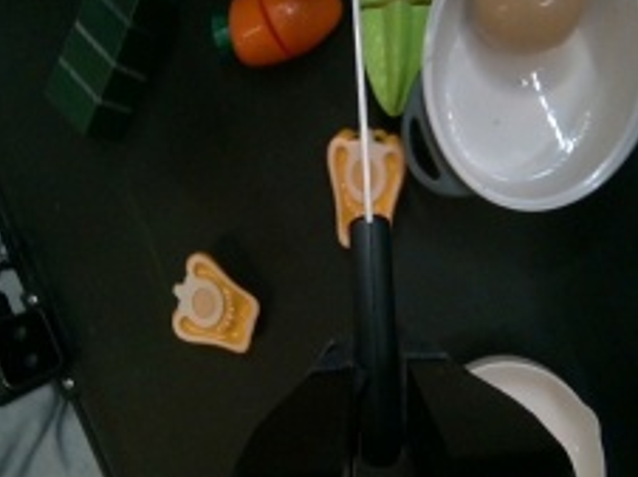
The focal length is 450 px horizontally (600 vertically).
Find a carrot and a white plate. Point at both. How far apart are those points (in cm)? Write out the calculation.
Carrot: at (289, 23), depth ≈ 27.1 cm
White plate: at (574, 430), depth ≈ 26.7 cm
Offset in the image plane ≈ 25.4 cm
Depth offset = 27.1 - 26.7 = 0.4 cm
Straight-line distance = sqrt(offset in the image plane^2 + depth offset^2) = sqrt(25.4^2 + 0.4^2) = 25.4 cm
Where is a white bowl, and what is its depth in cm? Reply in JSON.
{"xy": [554, 74], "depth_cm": 27.1}
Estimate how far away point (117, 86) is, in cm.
29.9
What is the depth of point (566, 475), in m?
0.072
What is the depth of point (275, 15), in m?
0.269
